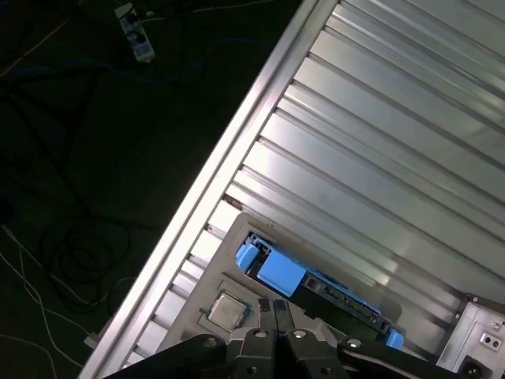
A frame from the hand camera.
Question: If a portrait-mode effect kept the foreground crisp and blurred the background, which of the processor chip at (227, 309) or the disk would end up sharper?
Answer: the disk

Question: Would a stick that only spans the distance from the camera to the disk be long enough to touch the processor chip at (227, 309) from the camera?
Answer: no

